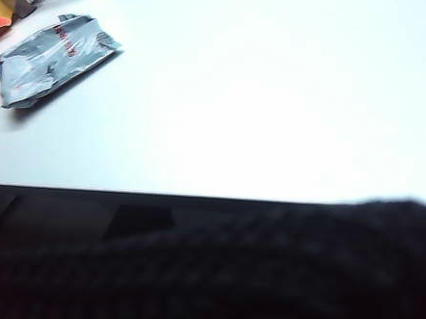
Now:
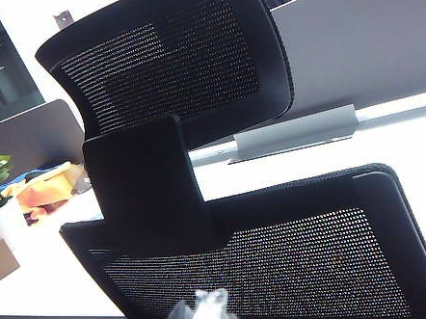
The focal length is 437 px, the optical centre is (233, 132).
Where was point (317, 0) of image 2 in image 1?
out of view
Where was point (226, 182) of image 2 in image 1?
out of view
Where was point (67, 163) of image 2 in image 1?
out of view
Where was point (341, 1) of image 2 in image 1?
out of view
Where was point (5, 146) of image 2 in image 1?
out of view
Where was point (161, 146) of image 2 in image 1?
out of view
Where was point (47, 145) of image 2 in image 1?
out of view
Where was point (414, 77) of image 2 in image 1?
out of view
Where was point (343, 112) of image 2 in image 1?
out of view
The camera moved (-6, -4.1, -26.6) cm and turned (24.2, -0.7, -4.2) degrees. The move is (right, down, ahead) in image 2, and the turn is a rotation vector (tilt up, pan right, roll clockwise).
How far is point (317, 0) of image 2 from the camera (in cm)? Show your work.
In image 1: out of view, so can't triangulate
Depth ≈ 115.5 cm
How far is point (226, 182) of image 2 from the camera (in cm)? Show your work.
In image 1: out of view, so can't triangulate
Depth ≈ 122.0 cm
